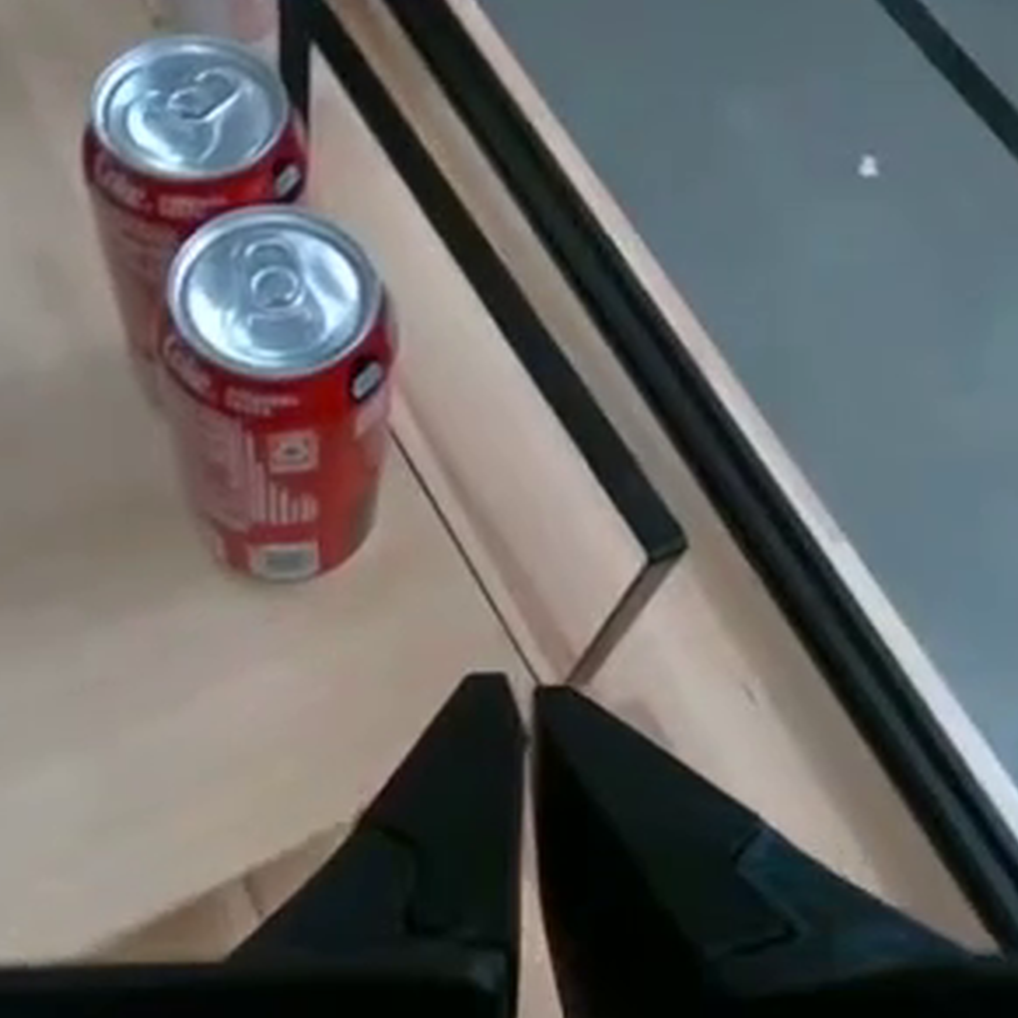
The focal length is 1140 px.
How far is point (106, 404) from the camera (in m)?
0.413
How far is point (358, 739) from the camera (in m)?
0.369
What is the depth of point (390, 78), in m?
0.563
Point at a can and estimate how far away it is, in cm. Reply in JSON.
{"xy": [285, 323], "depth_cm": 28.9}
